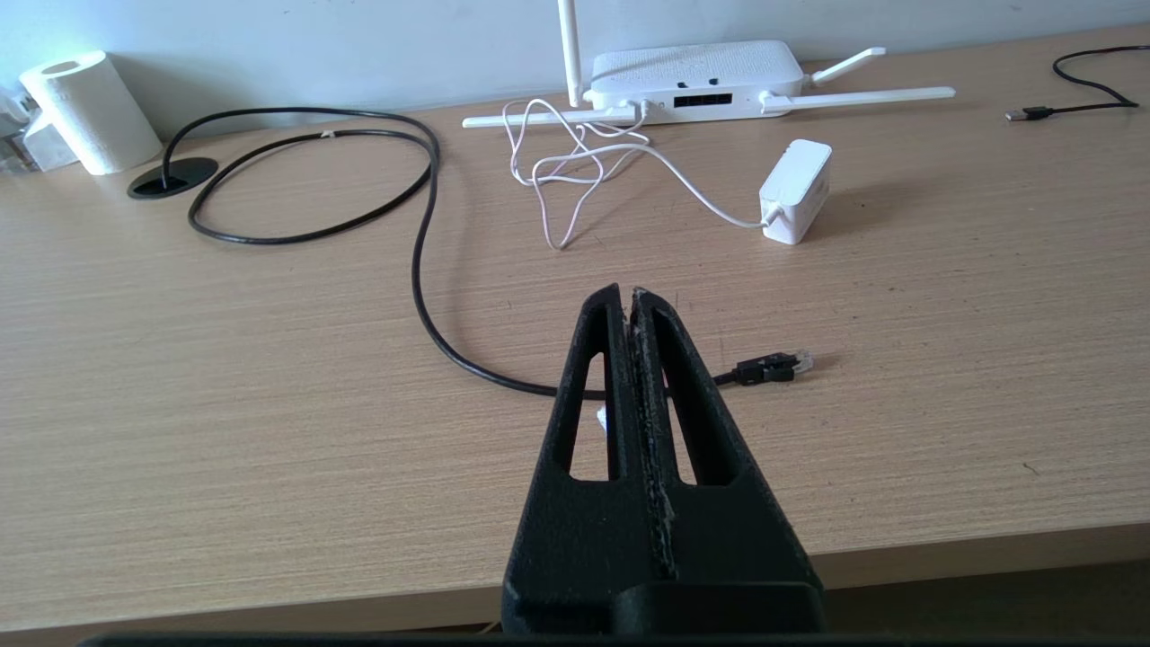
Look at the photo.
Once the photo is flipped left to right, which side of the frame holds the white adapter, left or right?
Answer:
left
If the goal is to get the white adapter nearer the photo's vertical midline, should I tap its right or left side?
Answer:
right
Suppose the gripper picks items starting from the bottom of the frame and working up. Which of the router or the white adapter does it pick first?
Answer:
the white adapter
